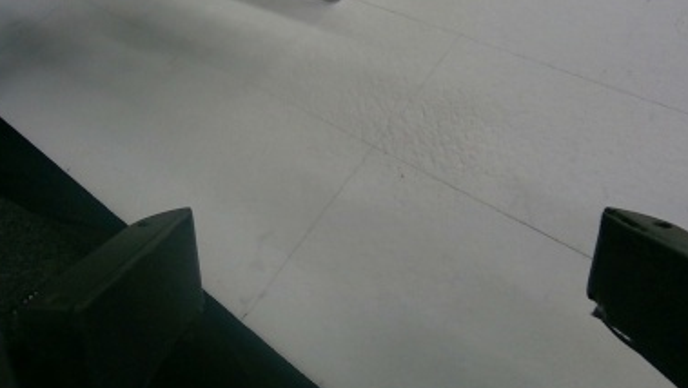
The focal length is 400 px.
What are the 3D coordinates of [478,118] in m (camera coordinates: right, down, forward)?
(0.072, -0.040, 0.209)

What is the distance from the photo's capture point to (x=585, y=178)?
184 mm

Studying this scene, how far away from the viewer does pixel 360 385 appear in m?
0.163

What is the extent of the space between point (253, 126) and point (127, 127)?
0.085 metres

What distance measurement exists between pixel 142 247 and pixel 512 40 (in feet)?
0.752

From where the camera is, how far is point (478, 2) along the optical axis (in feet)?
0.810

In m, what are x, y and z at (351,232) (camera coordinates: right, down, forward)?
(0.004, 0.019, 0.194)

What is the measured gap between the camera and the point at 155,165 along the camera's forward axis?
9.28 inches

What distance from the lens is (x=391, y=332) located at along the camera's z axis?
0.558 ft

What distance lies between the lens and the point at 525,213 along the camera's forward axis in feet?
0.597

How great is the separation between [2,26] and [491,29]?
1.246 ft

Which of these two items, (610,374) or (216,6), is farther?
(216,6)

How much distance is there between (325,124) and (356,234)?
0.231 feet

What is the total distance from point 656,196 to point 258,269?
0.189 meters

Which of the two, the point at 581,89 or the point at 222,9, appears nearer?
the point at 581,89

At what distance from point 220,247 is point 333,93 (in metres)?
0.109

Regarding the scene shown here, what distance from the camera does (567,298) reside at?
163 millimetres

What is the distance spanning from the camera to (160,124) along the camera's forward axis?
25.0 centimetres

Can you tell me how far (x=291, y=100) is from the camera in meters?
0.239

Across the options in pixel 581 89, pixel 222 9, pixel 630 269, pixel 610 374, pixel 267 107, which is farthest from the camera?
pixel 222 9

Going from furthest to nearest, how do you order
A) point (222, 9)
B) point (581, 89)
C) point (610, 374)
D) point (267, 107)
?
point (222, 9)
point (267, 107)
point (581, 89)
point (610, 374)

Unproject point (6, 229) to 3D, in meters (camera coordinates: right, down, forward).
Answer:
(-0.201, 0.021, 0.240)
